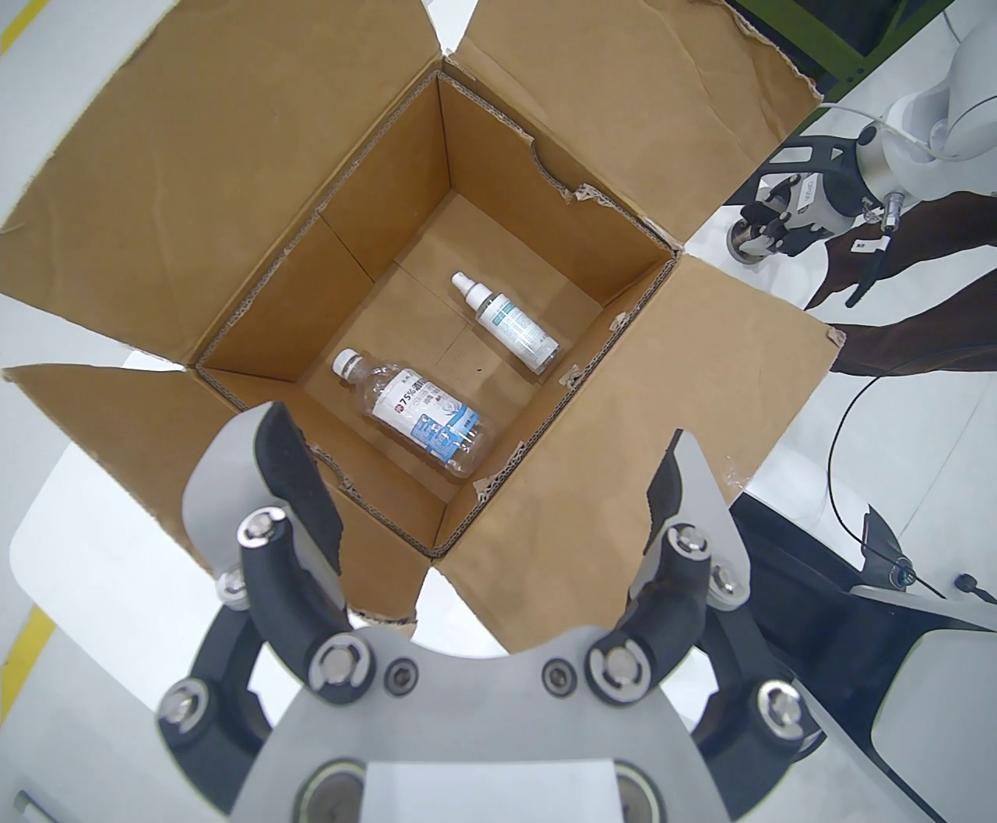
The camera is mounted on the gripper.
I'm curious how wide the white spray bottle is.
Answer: About 0.040 m, judging by the image.
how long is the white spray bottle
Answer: Looks like 0.142 m.
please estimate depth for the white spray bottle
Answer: Its depth is about 0.390 m.
